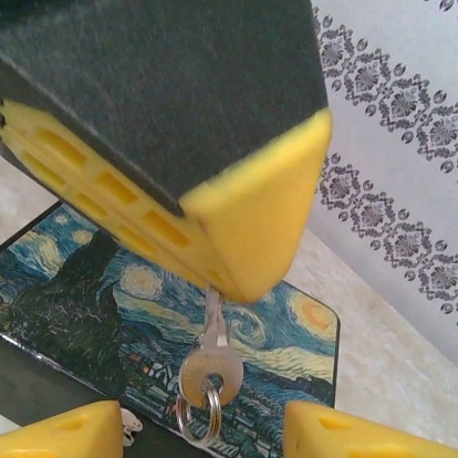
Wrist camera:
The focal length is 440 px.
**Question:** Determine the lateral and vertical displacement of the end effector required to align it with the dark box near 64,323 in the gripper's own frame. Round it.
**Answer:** 8 cm left, 7 cm down.

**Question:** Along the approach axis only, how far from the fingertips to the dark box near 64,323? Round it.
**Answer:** 14 cm.

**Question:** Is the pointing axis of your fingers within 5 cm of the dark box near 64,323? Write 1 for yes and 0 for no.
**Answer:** 0

